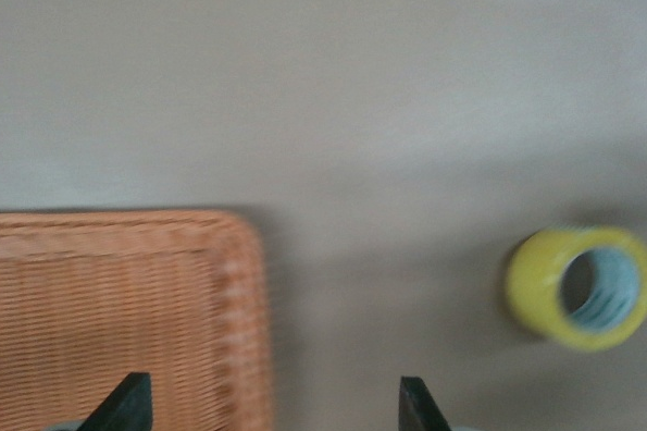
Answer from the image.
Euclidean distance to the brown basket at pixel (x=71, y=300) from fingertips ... 27.3 centimetres.
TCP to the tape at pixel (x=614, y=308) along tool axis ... 20.6 centimetres.
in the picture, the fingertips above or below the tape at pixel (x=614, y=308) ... Below.
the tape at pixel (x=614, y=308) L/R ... Right.
